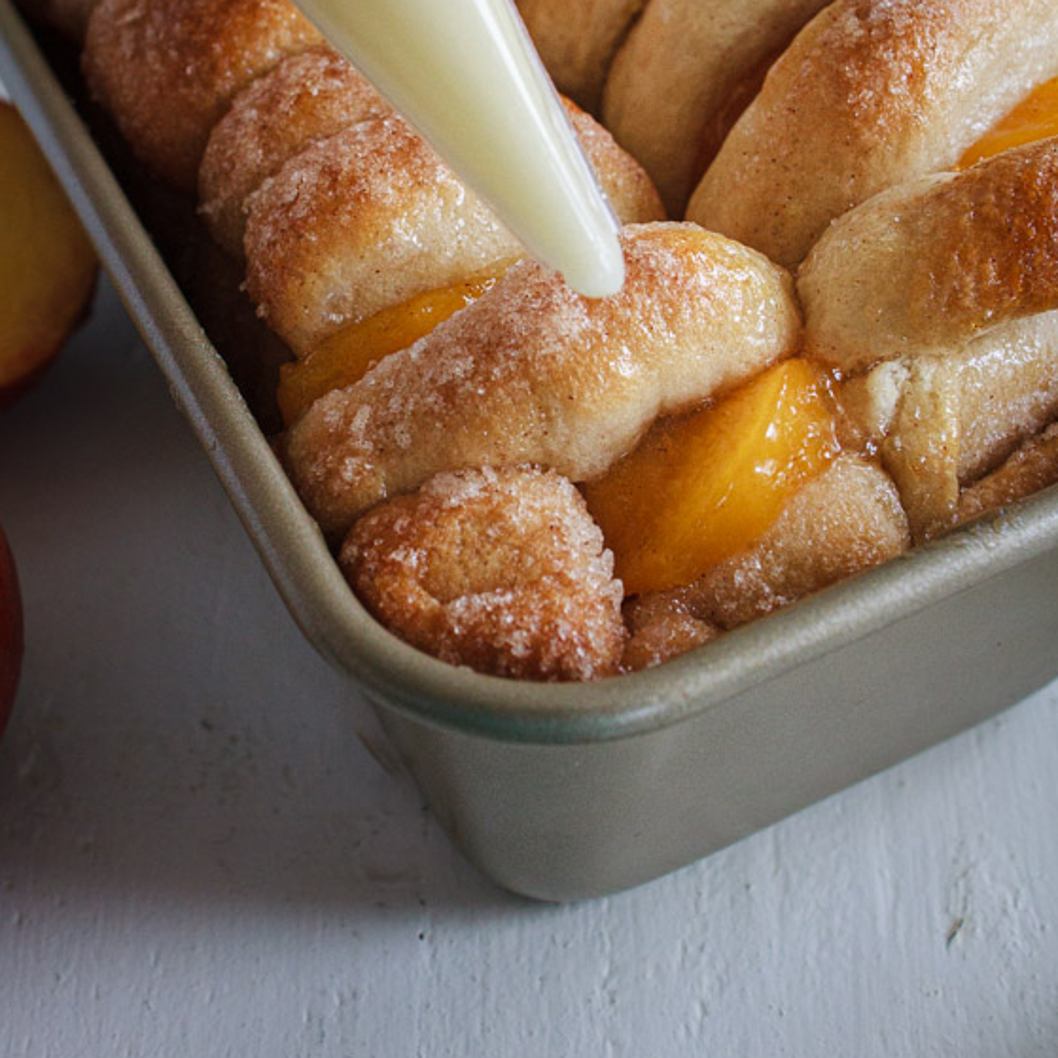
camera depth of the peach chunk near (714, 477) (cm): 31.8
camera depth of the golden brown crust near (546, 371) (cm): 31.9
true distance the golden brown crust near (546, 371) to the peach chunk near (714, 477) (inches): 1.0
